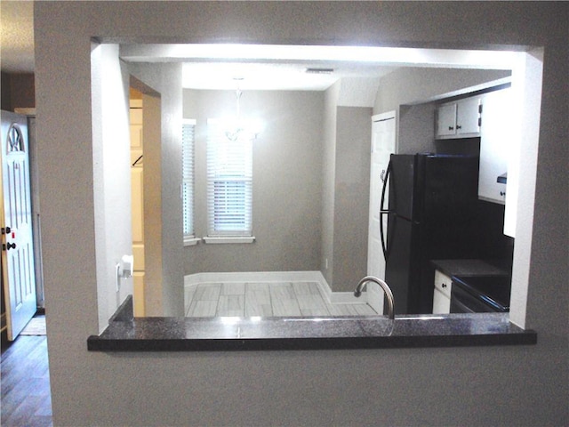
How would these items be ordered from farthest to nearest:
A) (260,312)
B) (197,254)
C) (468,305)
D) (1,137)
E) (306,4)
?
(197,254), (260,312), (1,137), (468,305), (306,4)

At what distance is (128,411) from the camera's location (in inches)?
70.1

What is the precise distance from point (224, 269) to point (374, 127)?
2.62m

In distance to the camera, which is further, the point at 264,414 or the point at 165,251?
the point at 165,251

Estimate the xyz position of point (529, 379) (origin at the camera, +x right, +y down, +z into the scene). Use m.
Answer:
(0.93, 0.63, 1.86)

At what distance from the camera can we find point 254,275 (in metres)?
6.32

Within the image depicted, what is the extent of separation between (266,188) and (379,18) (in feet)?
14.9

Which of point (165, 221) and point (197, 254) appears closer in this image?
point (165, 221)

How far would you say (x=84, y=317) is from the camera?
1.73 m

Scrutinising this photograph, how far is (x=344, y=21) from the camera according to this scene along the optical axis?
1.67 meters

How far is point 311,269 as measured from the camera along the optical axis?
636 centimetres

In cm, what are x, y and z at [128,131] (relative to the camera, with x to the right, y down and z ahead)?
(-71, -37, 222)

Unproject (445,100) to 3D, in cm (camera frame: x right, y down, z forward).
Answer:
(136, -95, 412)

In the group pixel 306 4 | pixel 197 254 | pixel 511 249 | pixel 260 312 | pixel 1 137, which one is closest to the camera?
pixel 306 4

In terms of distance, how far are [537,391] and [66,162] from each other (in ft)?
6.28

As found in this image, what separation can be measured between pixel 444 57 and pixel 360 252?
356 cm

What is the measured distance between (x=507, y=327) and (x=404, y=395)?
0.48 meters

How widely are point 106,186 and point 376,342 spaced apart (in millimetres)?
1151

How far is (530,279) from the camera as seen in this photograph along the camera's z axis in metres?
1.82

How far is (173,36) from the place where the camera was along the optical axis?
1.66m

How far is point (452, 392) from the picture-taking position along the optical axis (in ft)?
6.01

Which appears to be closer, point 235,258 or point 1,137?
point 1,137

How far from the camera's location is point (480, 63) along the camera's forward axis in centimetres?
222
